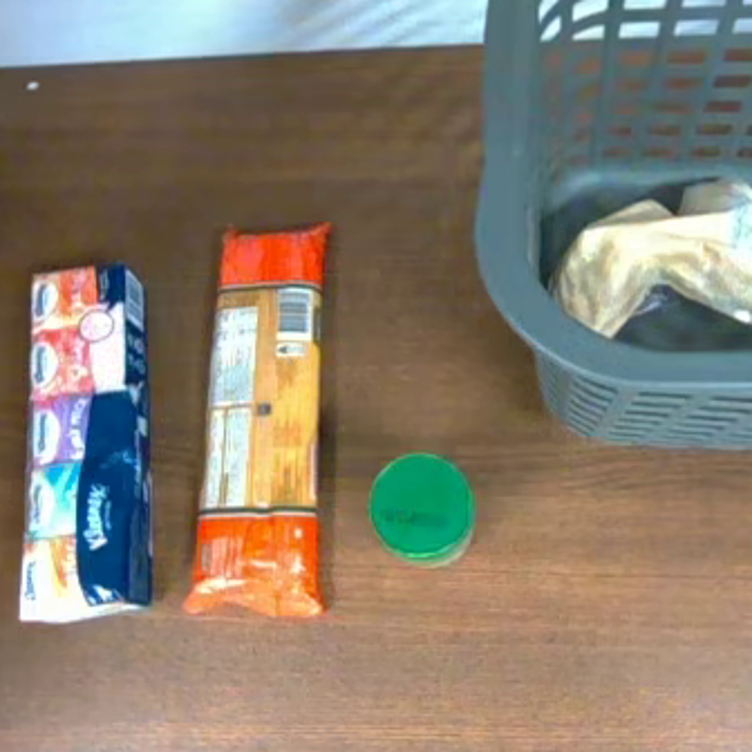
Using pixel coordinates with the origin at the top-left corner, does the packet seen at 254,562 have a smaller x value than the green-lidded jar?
yes
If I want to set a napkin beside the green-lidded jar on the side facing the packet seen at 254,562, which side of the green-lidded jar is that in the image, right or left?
left
